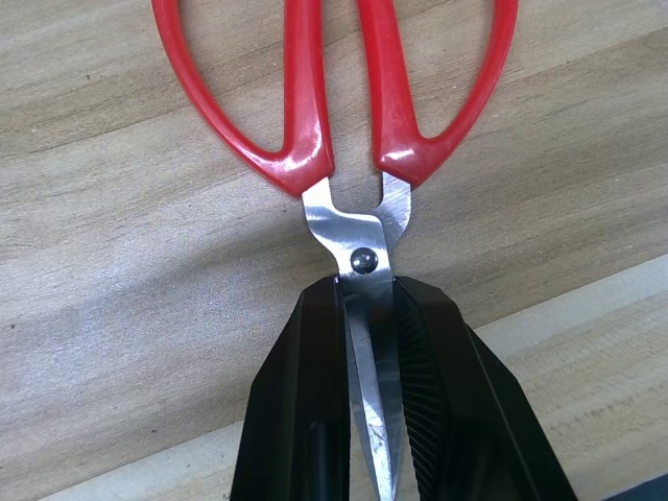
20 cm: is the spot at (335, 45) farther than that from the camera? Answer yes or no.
no
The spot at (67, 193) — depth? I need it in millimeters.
101
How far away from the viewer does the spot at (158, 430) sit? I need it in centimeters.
10.6
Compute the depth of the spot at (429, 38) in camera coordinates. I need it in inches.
4.1
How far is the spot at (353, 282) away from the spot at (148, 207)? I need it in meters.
0.054
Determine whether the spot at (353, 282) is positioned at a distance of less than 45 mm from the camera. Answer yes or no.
no
